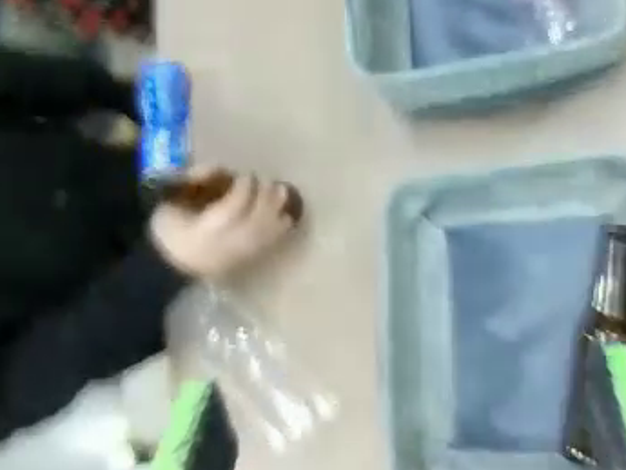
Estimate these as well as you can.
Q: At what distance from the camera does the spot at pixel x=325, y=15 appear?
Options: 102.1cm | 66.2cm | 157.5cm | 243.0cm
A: 66.2cm
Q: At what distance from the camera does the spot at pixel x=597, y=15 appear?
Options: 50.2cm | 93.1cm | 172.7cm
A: 50.2cm
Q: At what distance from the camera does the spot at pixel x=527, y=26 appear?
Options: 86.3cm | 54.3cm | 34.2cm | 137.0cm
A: 54.3cm
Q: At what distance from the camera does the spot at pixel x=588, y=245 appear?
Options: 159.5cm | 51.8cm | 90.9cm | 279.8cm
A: 51.8cm
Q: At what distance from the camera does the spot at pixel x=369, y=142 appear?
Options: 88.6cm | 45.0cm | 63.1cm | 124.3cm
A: 63.1cm
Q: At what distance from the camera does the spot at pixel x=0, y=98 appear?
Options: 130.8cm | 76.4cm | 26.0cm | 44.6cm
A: 76.4cm
